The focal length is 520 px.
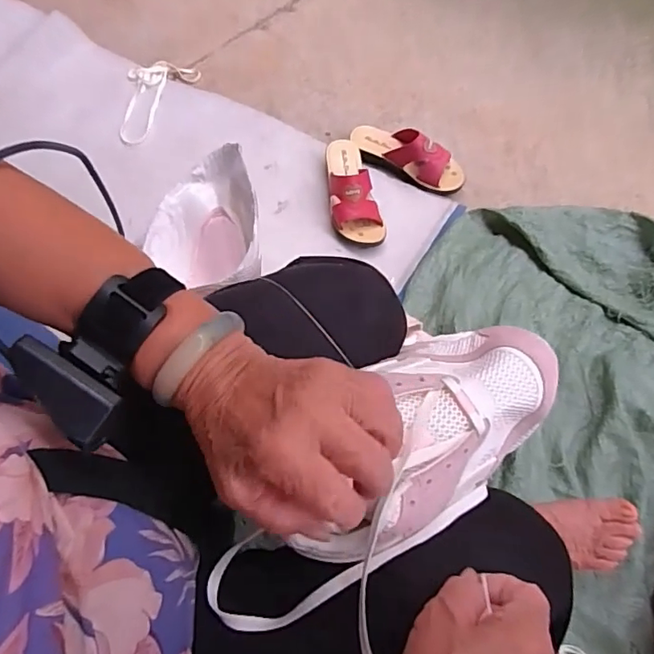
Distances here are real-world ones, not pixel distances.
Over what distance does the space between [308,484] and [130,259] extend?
0.539 ft

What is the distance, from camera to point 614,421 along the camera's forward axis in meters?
0.78

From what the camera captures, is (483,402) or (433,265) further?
(433,265)

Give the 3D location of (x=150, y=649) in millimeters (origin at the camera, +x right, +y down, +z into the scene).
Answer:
(-94, 171, 278)

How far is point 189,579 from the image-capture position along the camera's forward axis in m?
0.34

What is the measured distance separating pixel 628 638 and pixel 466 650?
58.3 cm

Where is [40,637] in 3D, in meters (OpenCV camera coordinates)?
(-0.120, 0.130, 0.218)

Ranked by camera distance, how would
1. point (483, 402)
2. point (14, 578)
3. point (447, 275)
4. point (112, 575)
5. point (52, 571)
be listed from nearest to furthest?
point (14, 578), point (52, 571), point (112, 575), point (483, 402), point (447, 275)

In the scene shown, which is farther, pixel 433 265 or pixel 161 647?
pixel 433 265

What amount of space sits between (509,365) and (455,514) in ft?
0.35

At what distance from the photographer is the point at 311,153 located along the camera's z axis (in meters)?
1.01

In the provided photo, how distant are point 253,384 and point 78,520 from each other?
0.411 feet

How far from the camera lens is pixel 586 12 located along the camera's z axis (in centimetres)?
116.0

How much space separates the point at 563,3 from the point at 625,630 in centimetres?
120.6

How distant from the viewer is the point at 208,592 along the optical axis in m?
0.34

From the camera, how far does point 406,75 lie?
1.15m

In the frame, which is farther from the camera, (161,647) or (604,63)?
(604,63)

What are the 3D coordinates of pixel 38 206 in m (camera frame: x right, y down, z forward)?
(-0.164, -0.069, 0.287)

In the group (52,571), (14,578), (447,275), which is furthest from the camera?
(447,275)

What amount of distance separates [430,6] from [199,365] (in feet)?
4.07

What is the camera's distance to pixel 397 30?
3.933ft

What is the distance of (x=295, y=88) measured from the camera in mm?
1114

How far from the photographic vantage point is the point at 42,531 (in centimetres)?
24.3
